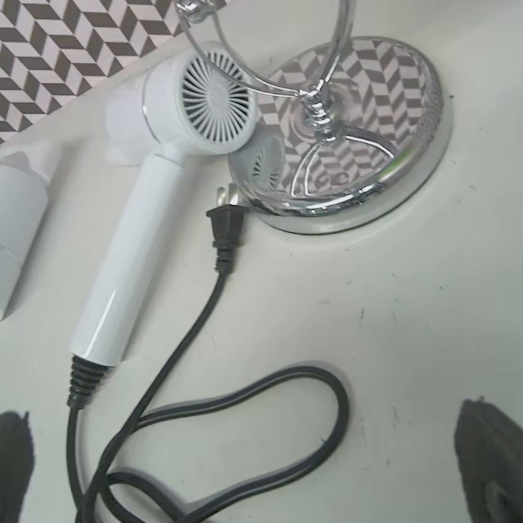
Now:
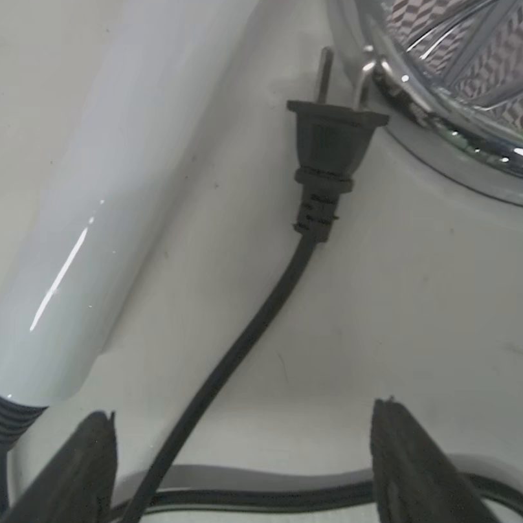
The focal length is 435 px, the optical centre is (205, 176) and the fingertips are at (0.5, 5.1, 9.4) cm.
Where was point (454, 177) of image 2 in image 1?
[292, 230]
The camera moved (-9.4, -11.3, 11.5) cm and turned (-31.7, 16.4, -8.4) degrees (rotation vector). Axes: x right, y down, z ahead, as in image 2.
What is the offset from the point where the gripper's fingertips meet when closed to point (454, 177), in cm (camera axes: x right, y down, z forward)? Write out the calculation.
Same point in image 1: (292, 230)
Lens distortion: small
Corrected for the turn = (292, 230) rotated by (31.7, -16.4, 8.4) degrees = (175, -19)
Parallax in x = 175 - 454 = -279 px
Pixels from centre = 175 - 205 = -30 px
Depth = (focal length × move right - pixels from centre × move ahead) / parallax = (435 × (-9.4) - (-30) × 11.5) / (-279) = (-4089 - (-345)) / (-279) = -3744 / (-279) = 13.4 cm
Right of the camera = (x - centre x) × depth / focal length = (454 - 205) × 13.4 / 435 = 7.7 cm
Down from the camera = (y - centre y) × depth / focal length = (177 - 176) × 13.4 / 435 = 0.0 cm
Offset = (right, down, depth) - fingertips = (7.7, 0.0, 13.4) - (0.5, 5.1, 9.4) = (7.2, -5.1, 4.0) cm
Between the fingers? no
